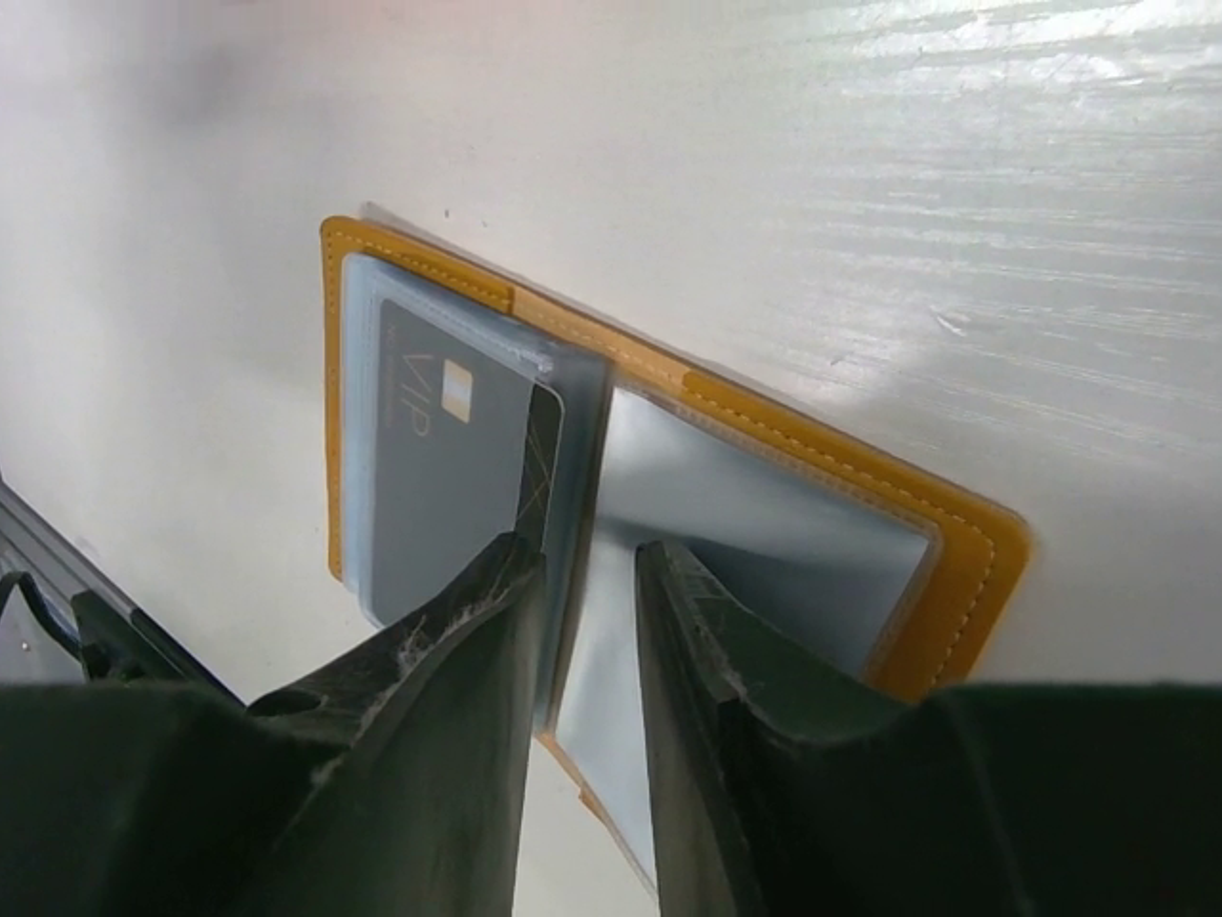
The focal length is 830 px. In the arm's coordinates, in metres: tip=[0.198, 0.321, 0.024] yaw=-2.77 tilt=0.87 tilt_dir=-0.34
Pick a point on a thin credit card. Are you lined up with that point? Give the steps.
Thin credit card: pixel (464, 449)
Where the gripper would land if it went straight down: (621, 540)
Offset right in the picture ~ -0.035 m
Offset up in the picture ~ 0.012 m
Picture right, in the arm's axes = (cos(yaw), sin(yaw)) = (cos(-2.77), sin(-2.77)) = (-0.932, -0.363)
Picture up, in the arm's axes = (-sin(yaw), cos(yaw)) = (0.363, -0.932)
Move = offset right * picture right + offset up * picture up = -0.035 * (-0.932, -0.363) + 0.012 * (0.363, -0.932) = (0.037, 0.002) m
Target = tip + move = (0.198, 0.321) + (0.037, 0.002) = (0.235, 0.323) m
Distance to move = sqrt(0.037**2 + 0.002**2) = 0.037 m
Lined up (within 0.02 m)? 0.037 >= 0.02, so no
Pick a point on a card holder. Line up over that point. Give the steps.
Card holder: pixel (869, 554)
Where the gripper would land if it went straight down: (621, 540)
Offset right in the picture ~ 0.047 m
Offset up in the picture ~ 0.012 m
Picture right, in the arm's axes = (cos(yaw), sin(yaw)) = (cos(-2.77), sin(-2.77)) = (-0.932, -0.363)
Picture up, in the arm's axes = (-sin(yaw), cos(yaw)) = (0.363, -0.932)
Move = offset right * picture right + offset up * picture up = 0.047 * (-0.932, -0.363) + 0.012 * (0.363, -0.932) = (-0.039, -0.028) m
Target = tip + move = (0.198, 0.321) + (-0.039, -0.028) = (0.159, 0.293) m
Distance to move = sqrt((-0.039)**2 + (-0.028)**2) = 0.048 m
Lined up before the move (within 0.02 m)? 0.048 >= 0.02, so no
